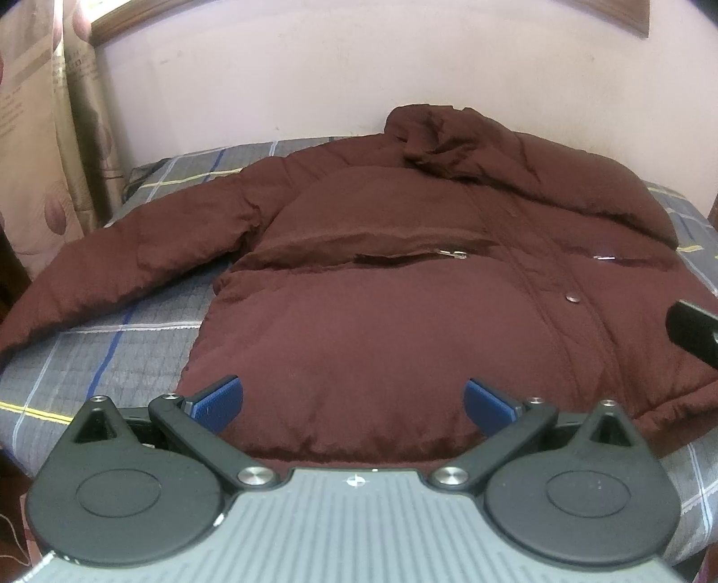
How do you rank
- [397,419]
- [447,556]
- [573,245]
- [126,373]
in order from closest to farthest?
[447,556] < [397,419] < [126,373] < [573,245]

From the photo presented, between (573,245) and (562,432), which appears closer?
(562,432)

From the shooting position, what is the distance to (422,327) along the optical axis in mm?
215

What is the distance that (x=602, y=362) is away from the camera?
0.188 metres

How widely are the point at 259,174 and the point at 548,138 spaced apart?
1.960 feet

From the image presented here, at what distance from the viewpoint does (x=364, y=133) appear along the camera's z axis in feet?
1.977

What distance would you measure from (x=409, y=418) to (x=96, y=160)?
0.734m

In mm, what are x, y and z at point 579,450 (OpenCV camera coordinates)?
(52, 35, 61)

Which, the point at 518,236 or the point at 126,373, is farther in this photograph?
the point at 518,236

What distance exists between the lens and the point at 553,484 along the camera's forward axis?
5.1cm

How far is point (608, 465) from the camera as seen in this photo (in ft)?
0.171

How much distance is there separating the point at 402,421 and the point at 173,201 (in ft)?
1.289

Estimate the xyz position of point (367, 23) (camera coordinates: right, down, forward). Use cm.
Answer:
(1.6, -50.0, 44.3)

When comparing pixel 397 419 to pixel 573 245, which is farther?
pixel 573 245

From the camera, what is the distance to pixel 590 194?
0.356 metres

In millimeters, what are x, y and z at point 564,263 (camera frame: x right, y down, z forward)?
(194, -37, 270)

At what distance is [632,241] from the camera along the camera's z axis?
11.86 inches

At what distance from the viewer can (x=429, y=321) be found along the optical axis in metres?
0.218

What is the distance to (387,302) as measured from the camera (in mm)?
233

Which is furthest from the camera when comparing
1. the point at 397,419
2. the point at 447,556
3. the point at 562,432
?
the point at 397,419

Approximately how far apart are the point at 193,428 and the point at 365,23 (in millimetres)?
651

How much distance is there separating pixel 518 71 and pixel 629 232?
401 mm

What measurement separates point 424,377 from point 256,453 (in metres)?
0.105
